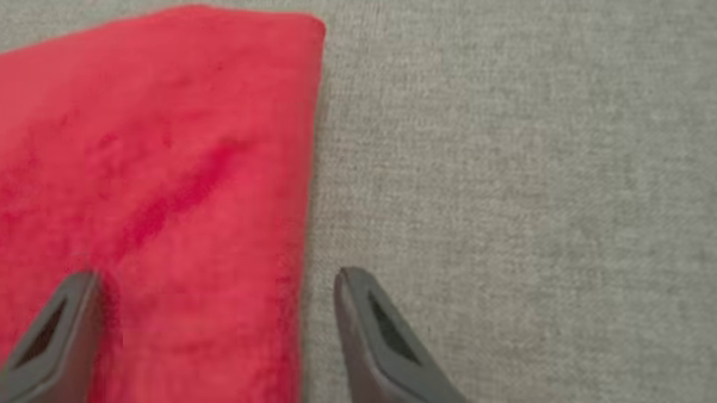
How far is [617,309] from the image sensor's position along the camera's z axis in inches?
4.43

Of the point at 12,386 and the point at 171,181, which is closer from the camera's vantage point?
the point at 12,386

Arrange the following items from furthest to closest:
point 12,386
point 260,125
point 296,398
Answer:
1. point 260,125
2. point 296,398
3. point 12,386

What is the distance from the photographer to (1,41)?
180mm

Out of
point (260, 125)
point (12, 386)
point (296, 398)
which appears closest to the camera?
point (12, 386)

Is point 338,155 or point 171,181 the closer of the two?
point 171,181

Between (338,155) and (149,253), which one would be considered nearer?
(149,253)

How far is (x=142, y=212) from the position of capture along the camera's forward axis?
109 millimetres

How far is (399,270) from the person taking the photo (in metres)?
0.118

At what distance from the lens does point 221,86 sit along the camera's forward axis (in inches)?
4.99

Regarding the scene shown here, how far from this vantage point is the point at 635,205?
0.414 ft

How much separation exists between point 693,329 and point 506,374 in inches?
1.28

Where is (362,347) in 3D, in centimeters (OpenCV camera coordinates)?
(0.1, 2.3, 9.1)

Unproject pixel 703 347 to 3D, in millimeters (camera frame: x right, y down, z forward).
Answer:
(57, 25, 108)

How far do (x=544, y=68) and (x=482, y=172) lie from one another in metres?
0.036

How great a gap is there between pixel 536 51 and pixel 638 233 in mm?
55

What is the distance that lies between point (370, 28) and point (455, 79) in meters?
0.030

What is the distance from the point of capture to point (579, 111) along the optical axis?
143mm

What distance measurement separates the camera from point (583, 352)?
0.354 ft

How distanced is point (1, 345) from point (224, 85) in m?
0.070

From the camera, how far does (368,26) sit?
0.168 metres

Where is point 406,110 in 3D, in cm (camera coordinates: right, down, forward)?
(1.0, -2.1, 14.6)

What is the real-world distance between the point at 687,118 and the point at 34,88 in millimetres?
140
